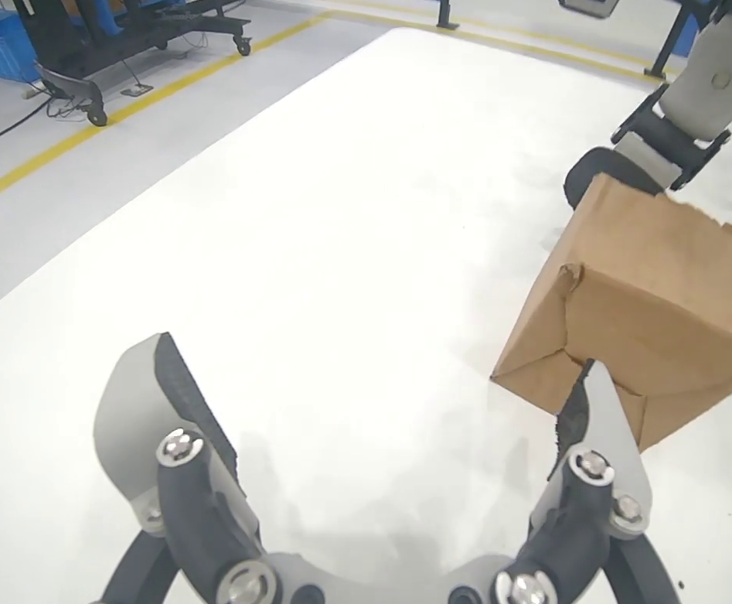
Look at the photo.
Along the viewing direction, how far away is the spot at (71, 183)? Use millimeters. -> 1380 millimeters.
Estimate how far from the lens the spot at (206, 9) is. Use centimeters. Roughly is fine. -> 265 centimeters.
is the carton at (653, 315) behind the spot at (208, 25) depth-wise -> No.
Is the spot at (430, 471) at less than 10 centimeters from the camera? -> No.
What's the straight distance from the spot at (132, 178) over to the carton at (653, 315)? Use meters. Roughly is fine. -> 1.65 meters.
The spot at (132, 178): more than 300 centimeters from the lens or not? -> No.
